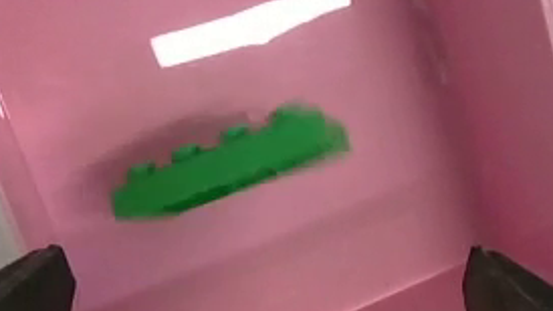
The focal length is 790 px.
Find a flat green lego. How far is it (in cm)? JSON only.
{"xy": [229, 162], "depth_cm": 21.5}
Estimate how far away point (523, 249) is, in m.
0.269
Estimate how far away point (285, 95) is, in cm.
26.4
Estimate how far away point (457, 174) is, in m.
0.285
